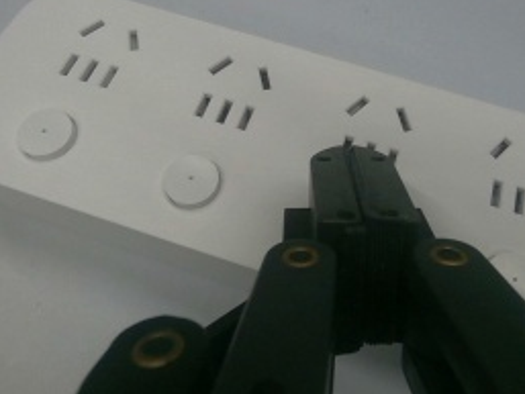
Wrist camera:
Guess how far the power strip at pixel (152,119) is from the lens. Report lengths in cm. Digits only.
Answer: 12.1
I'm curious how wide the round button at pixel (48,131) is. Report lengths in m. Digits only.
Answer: 0.014
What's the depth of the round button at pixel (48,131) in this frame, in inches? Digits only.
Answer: 4.5
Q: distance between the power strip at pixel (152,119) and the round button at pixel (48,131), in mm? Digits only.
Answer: 27
